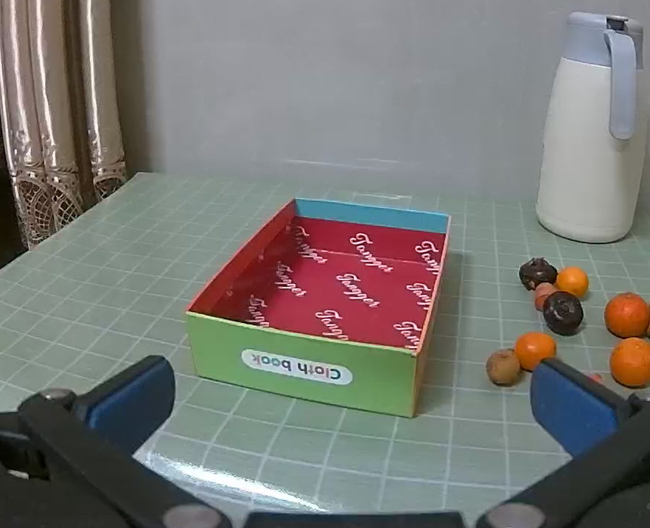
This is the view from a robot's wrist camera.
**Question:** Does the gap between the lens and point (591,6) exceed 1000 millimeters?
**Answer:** No.

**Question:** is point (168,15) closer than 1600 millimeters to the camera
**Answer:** Yes.

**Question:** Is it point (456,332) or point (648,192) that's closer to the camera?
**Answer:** Closer: point (456,332)

